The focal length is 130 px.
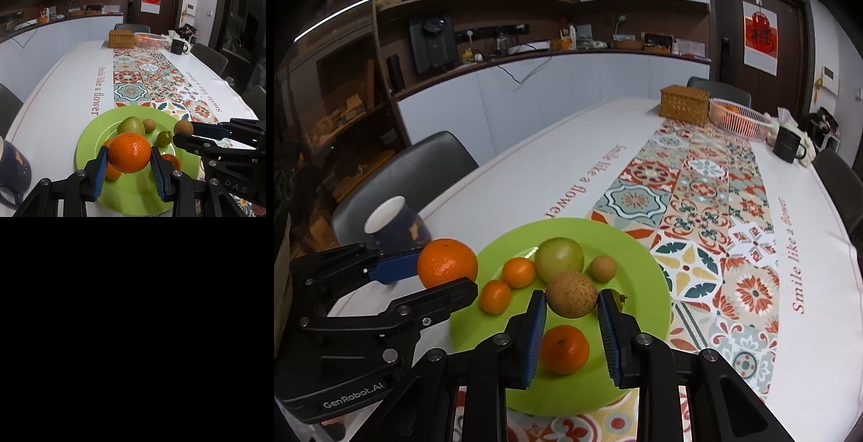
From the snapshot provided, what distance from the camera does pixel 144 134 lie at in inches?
8.88

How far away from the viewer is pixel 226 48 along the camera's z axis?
1.59 meters

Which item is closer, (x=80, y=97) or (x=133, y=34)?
(x=80, y=97)

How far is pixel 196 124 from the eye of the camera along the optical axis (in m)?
0.15

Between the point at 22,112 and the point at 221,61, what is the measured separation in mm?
990

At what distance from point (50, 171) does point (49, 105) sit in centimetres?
19.2

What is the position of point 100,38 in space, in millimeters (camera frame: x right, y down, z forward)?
(-452, -998, 1561)

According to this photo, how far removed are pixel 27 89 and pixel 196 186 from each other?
1230 millimetres

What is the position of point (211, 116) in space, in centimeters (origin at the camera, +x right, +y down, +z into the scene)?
(23.1, 2.1, 32.0)

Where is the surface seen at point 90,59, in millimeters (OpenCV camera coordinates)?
(-202, -239, 560)

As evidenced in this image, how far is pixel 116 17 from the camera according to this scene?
1403 millimetres

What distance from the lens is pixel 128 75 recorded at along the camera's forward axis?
44.3cm

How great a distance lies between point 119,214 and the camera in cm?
13.8

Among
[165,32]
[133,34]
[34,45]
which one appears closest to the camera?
[133,34]

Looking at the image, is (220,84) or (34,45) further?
(34,45)

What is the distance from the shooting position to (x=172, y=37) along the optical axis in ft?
2.76

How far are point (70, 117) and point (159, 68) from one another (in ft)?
1.35

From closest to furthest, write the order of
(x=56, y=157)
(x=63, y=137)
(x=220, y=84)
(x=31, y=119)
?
(x=56, y=157) → (x=63, y=137) → (x=31, y=119) → (x=220, y=84)

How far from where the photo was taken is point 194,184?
2.52 inches

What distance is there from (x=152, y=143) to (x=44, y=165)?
21.4cm

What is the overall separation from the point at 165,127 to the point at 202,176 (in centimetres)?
12.7

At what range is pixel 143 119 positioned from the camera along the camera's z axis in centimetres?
26.9

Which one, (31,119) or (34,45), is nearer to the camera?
(31,119)
